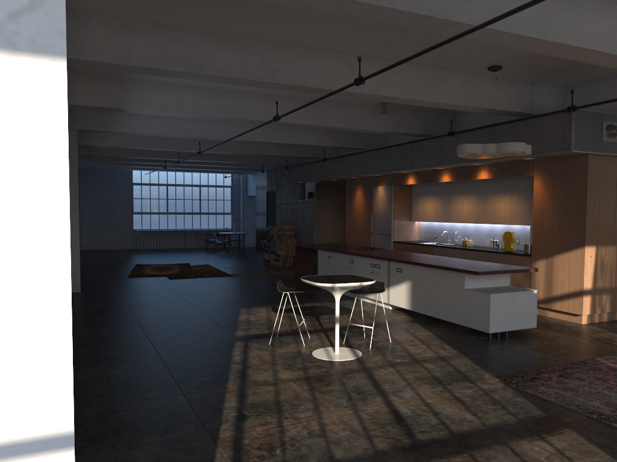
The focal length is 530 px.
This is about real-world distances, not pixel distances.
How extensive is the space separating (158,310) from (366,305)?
12.4ft

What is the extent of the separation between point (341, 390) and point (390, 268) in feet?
14.9

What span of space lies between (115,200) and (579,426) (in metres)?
22.8

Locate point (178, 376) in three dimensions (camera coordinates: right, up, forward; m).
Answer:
(-1.64, -1.44, 5.70)

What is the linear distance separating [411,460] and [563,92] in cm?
779

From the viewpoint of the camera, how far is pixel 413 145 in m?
11.7

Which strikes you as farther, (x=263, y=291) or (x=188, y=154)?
(x=188, y=154)

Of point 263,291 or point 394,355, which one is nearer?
point 394,355

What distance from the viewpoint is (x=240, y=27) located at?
20.9 feet

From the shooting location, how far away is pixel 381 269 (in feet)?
32.4

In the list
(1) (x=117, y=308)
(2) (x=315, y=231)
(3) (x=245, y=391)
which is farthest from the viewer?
(2) (x=315, y=231)

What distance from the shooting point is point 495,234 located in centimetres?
1127

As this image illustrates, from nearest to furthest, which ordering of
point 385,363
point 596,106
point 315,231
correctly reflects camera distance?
point 385,363
point 596,106
point 315,231

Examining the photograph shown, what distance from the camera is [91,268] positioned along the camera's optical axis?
52.8ft

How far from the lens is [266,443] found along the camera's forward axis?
161 inches

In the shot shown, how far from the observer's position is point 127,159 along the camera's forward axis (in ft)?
61.4

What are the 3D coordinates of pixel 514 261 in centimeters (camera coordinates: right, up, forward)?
(336, -34, 975)

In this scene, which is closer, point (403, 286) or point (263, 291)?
point (403, 286)

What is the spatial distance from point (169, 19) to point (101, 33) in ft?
2.55

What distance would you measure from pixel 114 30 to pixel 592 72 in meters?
6.90

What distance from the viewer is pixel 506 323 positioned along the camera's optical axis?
752 centimetres

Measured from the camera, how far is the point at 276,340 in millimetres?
7352

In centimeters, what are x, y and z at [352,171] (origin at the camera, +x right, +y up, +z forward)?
(56, 191, 1421)
